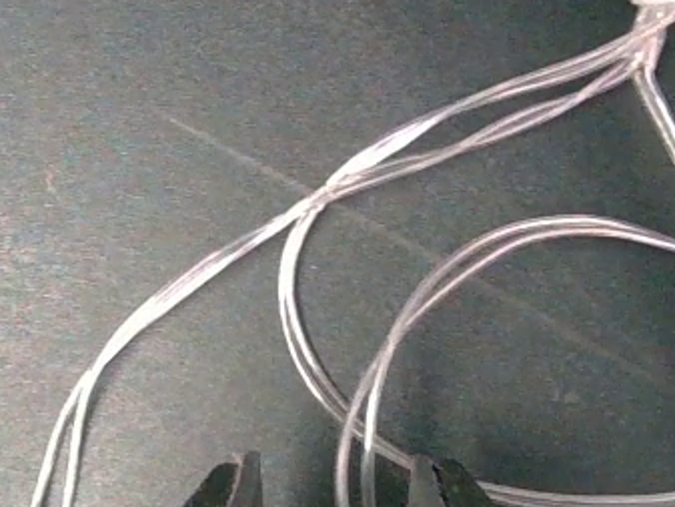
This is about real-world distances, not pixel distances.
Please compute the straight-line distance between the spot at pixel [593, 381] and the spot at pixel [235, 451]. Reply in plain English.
My estimate is 5.3 cm.
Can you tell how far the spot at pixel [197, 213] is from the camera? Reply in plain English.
The spot at pixel [197, 213] sits about 11.8 cm away.
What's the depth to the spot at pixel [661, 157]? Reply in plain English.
Looks like 11.8 cm.
